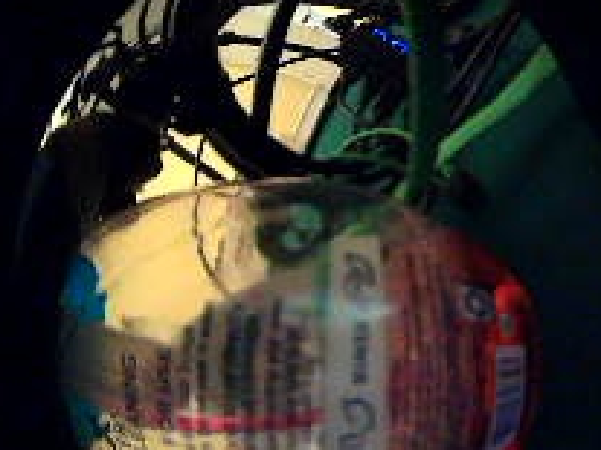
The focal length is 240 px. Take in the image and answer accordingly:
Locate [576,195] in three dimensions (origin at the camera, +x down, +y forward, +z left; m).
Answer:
(-0.022, 0.054, -0.116)

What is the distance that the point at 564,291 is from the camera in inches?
1.98

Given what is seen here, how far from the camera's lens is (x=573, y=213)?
0.177ft

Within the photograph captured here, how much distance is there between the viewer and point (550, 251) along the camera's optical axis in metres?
0.063

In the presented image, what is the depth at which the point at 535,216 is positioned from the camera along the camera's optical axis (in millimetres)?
75

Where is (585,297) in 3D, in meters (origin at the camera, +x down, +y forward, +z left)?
(0.023, 0.040, -0.106)

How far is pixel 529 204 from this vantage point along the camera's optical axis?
0.081 metres

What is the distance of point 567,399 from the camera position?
29 millimetres

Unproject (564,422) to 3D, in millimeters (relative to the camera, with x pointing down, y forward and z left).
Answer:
(75, 24, -93)

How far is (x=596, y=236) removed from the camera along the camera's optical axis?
40 millimetres

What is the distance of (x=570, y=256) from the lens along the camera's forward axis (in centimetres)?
5.1

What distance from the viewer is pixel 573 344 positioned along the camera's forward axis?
1.48 inches
